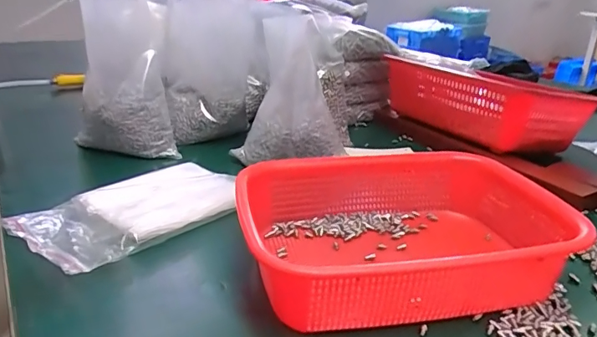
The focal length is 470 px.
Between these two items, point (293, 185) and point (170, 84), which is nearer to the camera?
point (293, 185)

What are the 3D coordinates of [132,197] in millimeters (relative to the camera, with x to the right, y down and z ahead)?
(-189, 33, 530)

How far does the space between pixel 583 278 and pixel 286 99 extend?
0.37 m

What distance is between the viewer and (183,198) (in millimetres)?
531

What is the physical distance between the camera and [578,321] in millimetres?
376

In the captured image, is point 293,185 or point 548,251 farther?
point 293,185

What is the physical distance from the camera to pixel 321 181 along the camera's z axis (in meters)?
0.51

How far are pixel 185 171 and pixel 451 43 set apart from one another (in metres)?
2.28

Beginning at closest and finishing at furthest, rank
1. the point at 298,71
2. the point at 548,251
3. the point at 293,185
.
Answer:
the point at 548,251, the point at 293,185, the point at 298,71

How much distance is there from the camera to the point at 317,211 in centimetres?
51.6

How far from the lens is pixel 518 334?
0.36 m

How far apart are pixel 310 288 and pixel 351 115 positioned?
1.732ft

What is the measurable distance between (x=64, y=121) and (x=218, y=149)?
52.0 cm

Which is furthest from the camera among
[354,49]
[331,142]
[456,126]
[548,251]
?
[354,49]

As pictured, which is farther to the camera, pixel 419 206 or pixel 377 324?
pixel 419 206

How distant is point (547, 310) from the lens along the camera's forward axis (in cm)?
38.4

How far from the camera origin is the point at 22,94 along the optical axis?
107.3cm

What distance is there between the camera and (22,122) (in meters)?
1.14

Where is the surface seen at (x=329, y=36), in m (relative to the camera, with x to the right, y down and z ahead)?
(0.047, -0.197, 0.697)

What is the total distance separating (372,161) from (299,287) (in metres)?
0.22

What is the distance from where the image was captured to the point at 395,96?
2.636 feet

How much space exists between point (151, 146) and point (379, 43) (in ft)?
1.37

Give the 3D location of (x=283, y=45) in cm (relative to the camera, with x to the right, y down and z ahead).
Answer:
(-1.8, -14.8, 56.1)
